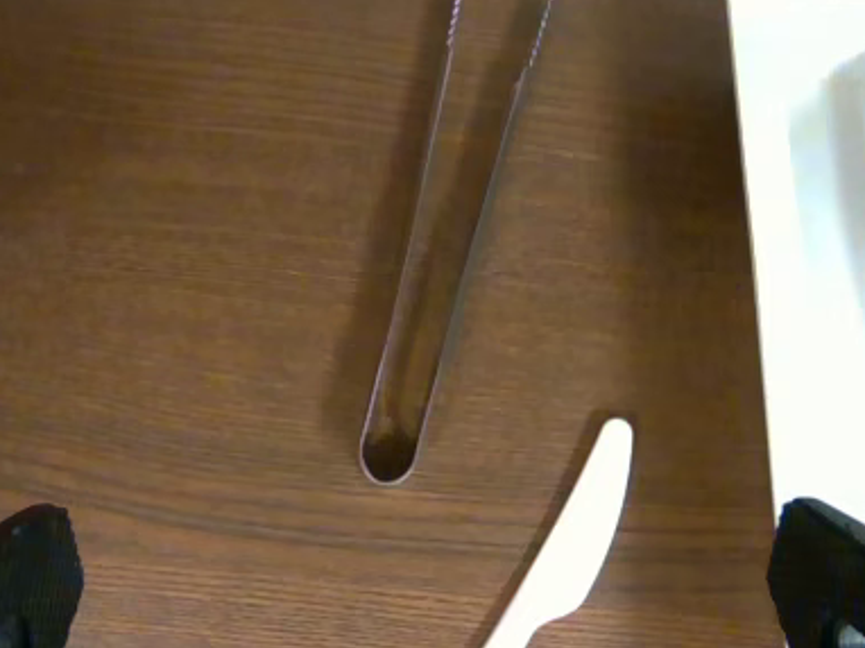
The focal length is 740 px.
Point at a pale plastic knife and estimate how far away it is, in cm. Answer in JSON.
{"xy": [560, 576], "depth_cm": 27.4}
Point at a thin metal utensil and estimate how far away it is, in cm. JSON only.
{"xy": [390, 447], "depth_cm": 28.6}
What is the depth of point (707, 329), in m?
0.302
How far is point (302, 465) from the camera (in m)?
0.283
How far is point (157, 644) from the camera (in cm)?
26.5
